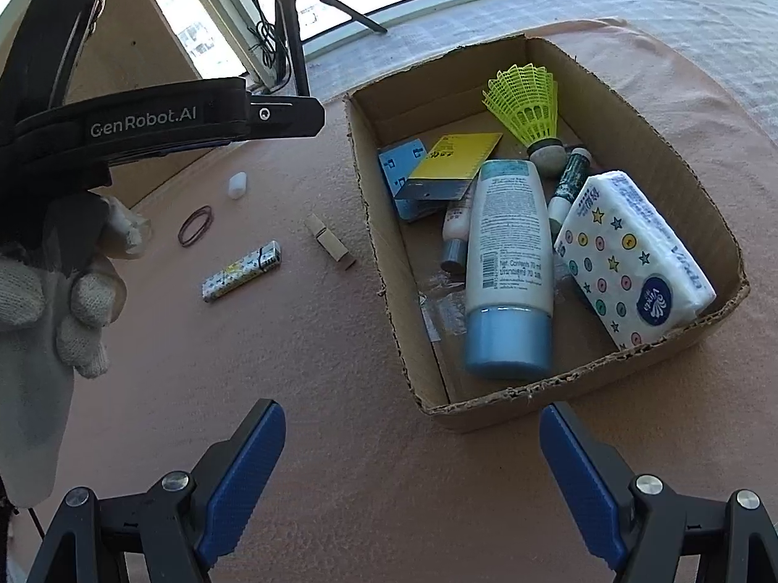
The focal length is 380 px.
What gripper opening do I need for the big white bottle at (x=509, y=248)?
A. 8.1 cm
B. 4.6 cm
C. 14.1 cm
B
Between the big white bottle at (x=509, y=248) and the small white cap at (x=239, y=181), which is further from where the shot was taken?
A. the big white bottle
B. the small white cap
B
